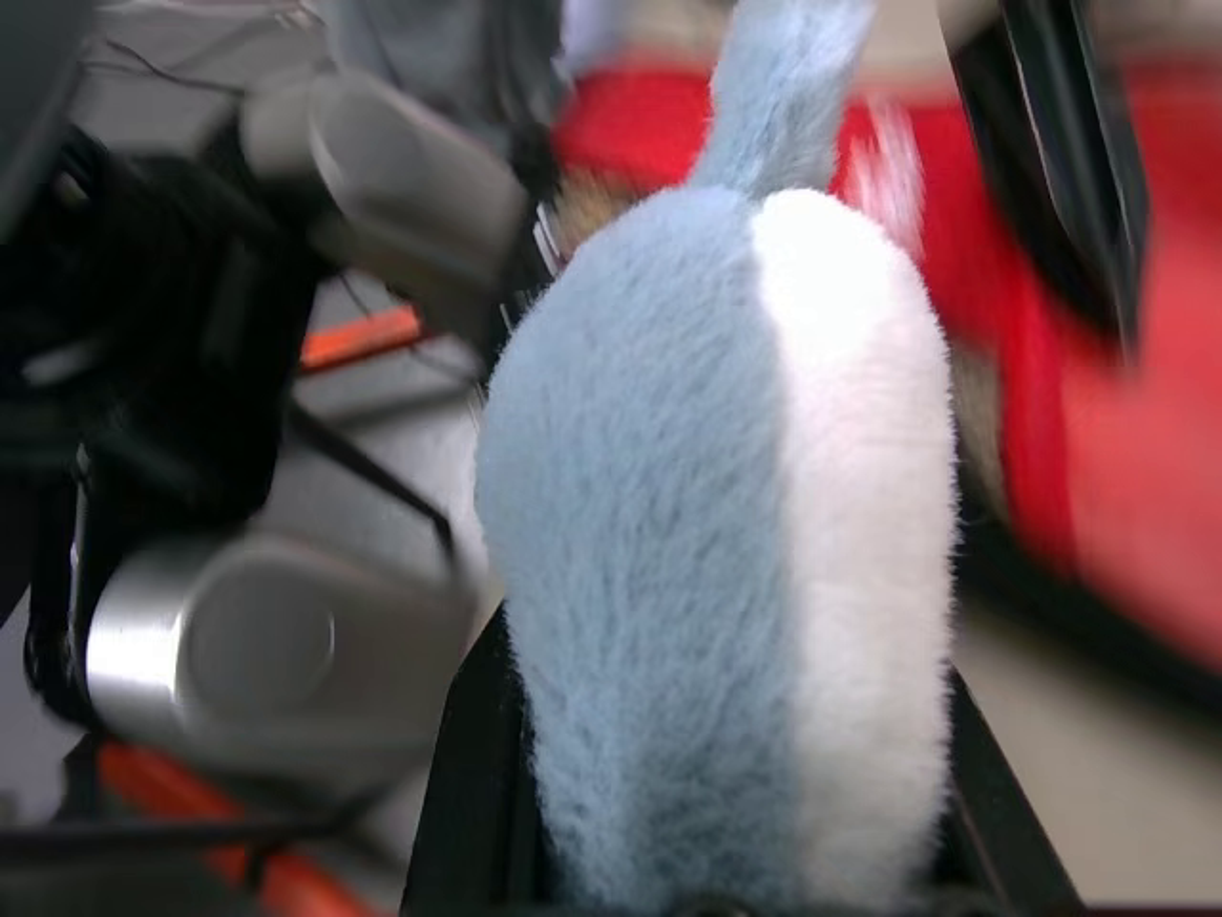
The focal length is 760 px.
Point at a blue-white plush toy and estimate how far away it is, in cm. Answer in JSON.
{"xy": [736, 553], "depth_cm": 5.5}
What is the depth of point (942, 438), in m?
0.061
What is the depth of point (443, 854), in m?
0.058
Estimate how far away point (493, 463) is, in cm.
6.2
